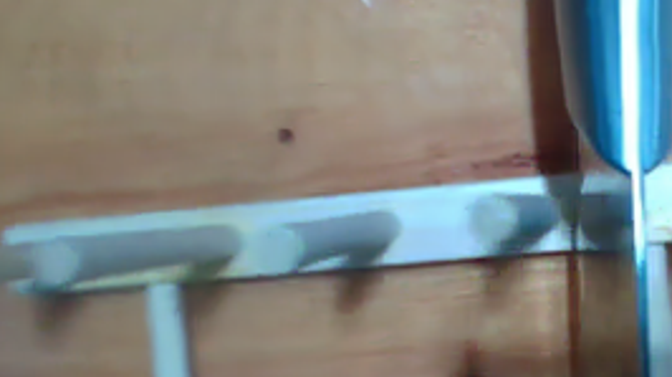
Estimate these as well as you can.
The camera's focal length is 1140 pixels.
<question>What's the range from the camera to the point at 504,246?</question>
<answer>Approximately 29.7 cm</answer>
<question>Work out how far the point at 400,289 is from the camera's viewpoint.</question>
<answer>Approximately 31.3 cm</answer>
<question>depth of the point at 281,160</question>
<answer>Approximately 32.1 cm</answer>
<question>Guess how far the point at 377,82 is from the lens.</question>
<answer>Approximately 31.4 cm</answer>
<question>What's the camera depth reading for the point at 327,201?</question>
<answer>Approximately 31.4 cm</answer>
<question>How far does the point at 109,287 lie from the point of view of this shot?</question>
<answer>Approximately 33.4 cm</answer>
